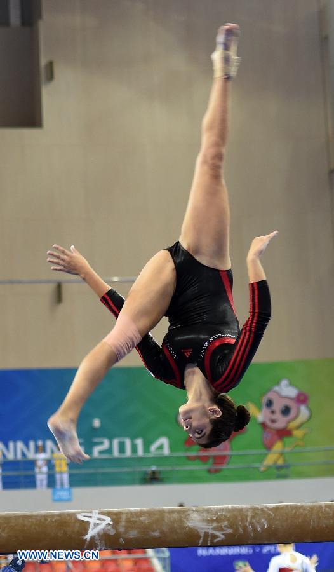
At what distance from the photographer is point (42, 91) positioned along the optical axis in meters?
22.3

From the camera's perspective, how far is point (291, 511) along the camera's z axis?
687 cm

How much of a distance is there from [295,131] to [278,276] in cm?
233

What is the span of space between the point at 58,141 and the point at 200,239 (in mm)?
14478

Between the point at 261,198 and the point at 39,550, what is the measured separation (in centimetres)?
1647

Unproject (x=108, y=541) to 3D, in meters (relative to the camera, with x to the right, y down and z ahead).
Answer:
(-0.26, 1.11, 6.77)

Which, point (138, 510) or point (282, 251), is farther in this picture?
point (282, 251)

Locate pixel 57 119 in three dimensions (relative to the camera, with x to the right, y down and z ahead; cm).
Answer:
(-156, -238, 2219)

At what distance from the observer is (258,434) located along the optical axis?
69.7 ft

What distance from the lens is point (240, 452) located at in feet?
68.7

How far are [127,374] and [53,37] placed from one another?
5.05 meters

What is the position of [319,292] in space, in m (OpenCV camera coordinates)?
(2.25, 0.10, 22.86)

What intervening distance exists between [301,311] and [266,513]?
15949mm

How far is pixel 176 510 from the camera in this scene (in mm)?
6832

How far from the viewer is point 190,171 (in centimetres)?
2266

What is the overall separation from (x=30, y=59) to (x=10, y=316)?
169 inches

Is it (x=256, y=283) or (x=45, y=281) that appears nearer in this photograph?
(x=256, y=283)

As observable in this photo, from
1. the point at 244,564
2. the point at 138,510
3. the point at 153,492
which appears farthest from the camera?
the point at 153,492

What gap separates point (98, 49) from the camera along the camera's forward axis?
890 inches

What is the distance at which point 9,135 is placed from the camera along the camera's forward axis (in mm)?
21844

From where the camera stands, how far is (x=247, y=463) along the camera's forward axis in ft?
68.7

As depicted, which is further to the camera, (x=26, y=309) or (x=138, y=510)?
(x=26, y=309)

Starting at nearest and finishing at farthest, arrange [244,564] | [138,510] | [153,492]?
[138,510], [244,564], [153,492]
